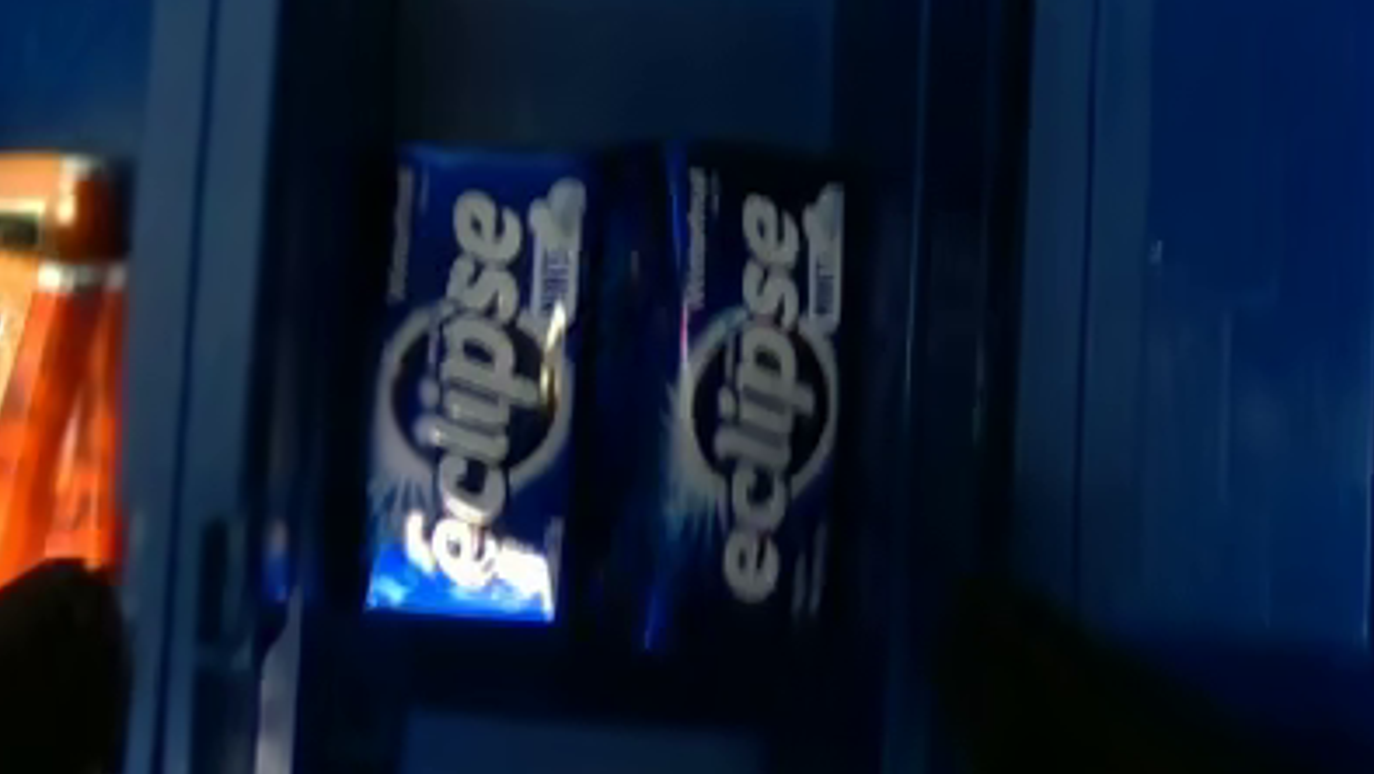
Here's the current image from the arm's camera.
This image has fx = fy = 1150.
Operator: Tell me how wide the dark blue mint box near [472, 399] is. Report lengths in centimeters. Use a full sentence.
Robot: Edge to edge, the dark blue mint box near [472, 399] spans 3.1 cm.
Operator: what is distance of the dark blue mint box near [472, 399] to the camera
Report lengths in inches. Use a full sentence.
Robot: The distance between the lens and the dark blue mint box near [472, 399] is 7.1 in.
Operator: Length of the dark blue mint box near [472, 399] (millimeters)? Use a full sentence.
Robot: The estimate for the length of the dark blue mint box near [472, 399] is 74 mm.
